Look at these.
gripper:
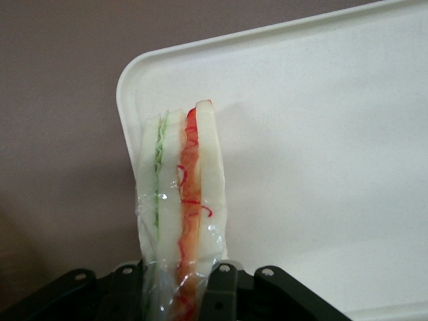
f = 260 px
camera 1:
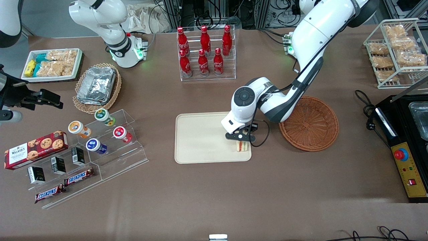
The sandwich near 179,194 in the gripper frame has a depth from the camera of 13.1 cm.
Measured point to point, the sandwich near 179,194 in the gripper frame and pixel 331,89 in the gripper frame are 14.5 cm apart.
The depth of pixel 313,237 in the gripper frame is 21.7 cm.
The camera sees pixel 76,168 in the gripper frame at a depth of 22.0 cm.
